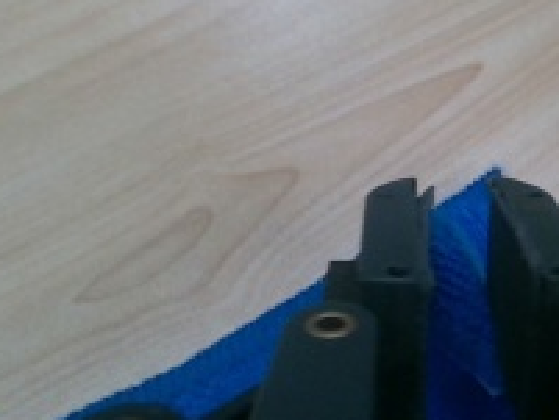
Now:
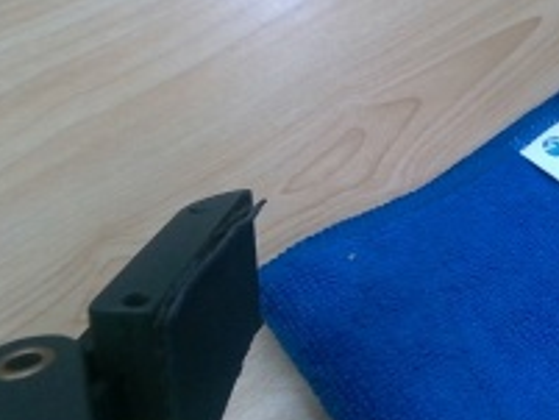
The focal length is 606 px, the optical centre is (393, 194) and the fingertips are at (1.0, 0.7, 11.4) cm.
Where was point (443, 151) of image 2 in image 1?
[315, 252]
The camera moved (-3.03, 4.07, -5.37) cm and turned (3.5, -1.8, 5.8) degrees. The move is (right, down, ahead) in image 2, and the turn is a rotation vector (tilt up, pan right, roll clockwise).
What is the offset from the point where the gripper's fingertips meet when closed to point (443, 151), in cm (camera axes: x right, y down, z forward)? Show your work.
In image 1: (315, 252)
Lens distortion: small
Without the rotation = (315, 252) rotated by (-3.5, 1.8, -5.8) degrees = (342, 296)
Parallax in y = 296 - 151 = 145 px
Pixels from centre = 296 - 194 = 102 px
Depth = (focal length × move down - pixels from centre × move ahead) / parallax = (606 × 4.07 - 102 × (-5.37)) / 145 = (2466.42 - (-547.74)) / 145 = 3014.16 / 145 = 20.8 cm
Right of the camera = (x - centre x) × depth / focal length = (443 - 393) × 20.8 / 606 = 1.7 cm
Down from the camera = (y - centre y) × depth / focal length = (151 - 194) × 20.8 / 606 = -1.5 cm
Offset = (right, down, depth) - fingertips = (1.7, -1.5, 20.8) - (1.0, 0.7, 11.4) = (0.7, -2.2, 9.4) cm
If I closed now, would that point be between the fingertips? no
